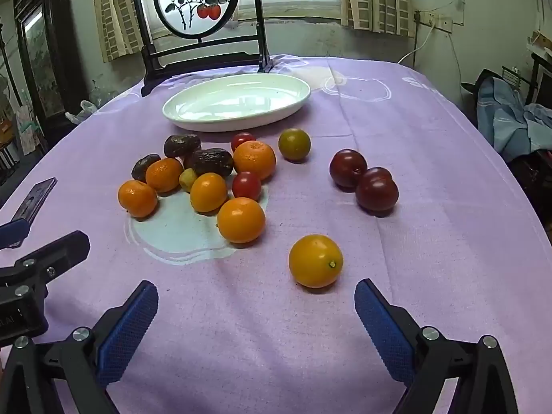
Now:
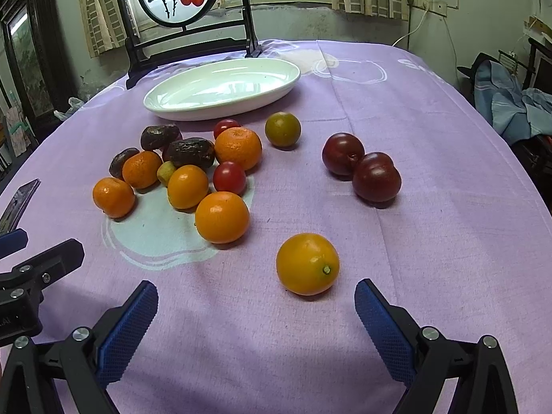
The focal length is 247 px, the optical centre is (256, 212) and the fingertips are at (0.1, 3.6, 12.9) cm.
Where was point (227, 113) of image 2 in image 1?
[243, 127]
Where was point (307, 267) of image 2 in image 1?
[316, 261]
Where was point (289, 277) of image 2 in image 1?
[300, 270]
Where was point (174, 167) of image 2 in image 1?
[196, 174]
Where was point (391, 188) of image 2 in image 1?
[390, 199]
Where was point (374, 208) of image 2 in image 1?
[374, 217]
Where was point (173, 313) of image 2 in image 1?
[195, 302]
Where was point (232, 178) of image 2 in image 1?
[249, 186]
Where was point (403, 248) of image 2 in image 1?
[399, 250]
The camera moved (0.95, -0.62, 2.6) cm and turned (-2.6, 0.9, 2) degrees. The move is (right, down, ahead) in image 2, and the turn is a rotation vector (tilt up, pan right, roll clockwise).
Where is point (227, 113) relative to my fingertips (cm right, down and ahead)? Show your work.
Same point in image 1: (243, 127)
Lens distortion: small
Without the rotation = (243, 127) rotated by (2.6, -0.9, -2) degrees = (236, 115)
Shift in x = 236 - 227 = 9 px, too small to triangulate
Depth by eye: about 28.7 cm
Right of the camera: about -3.7 cm
Down from the camera: about -12.3 cm
Offset = (right, down, depth) - fingertips = (-3.7, -12.3, 28.7) - (0.1, 3.6, 12.9) = (-3.8, -15.9, 15.8) cm
Is that point where the fingertips would close? no
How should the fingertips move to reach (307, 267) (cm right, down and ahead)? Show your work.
Same point in image 1: (316, 261)
Lens distortion: small
Without the rotation = (316, 261) rotated by (2.6, -0.9, -2) degrees = (313, 247)
Shift in y = 247 - 267 = -20 px
Pixels from centre = 247 - 212 = 35 px
Depth = (focal length * move down - pixels from centre * move ahead) / shift = (247 * (-0.62) - 35 * 2.6) / (-20) = (-153.14 - 91) / (-20) = -244.14 / (-20) = 12.2 cm
Right of the camera = (x - centre x) * depth / focal length = (307 - 256) * 12.2 / 247 = 2.5 cm
Down from the camera = (y - centre y) * depth / focal length = (267 - 212) * 12.2 / 247 = 2.7 cm
Offset = (right, down, depth) - fingertips = (2.5, 2.7, 12.2) - (0.1, 3.6, 12.9) = (2.4, -0.9, -0.7) cm
Is that point where the fingertips would close? maybe
